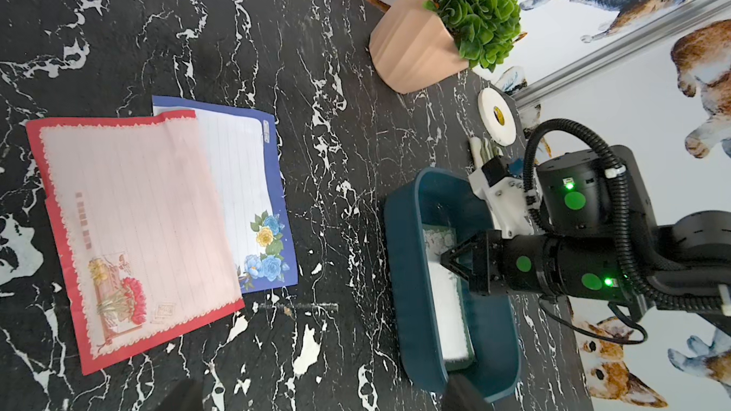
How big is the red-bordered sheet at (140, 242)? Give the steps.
Real size: about 16.5 cm
Endpoints: (112, 119), (164, 342)
Size in the image = sqrt((164 - 112)^2 + (342 - 119)^2) = 229 px
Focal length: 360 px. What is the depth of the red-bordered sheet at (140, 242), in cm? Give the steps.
Distance from the camera = focal length * real size / size in the image = 360 * 16.5 / 229 = 25.9 cm
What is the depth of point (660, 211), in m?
0.674
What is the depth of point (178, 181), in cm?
30.3
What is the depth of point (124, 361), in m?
0.247
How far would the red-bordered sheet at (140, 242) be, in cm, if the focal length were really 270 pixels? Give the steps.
Distance from the camera = focal length * real size / size in the image = 270 * 16.5 / 229 = 19.5 cm
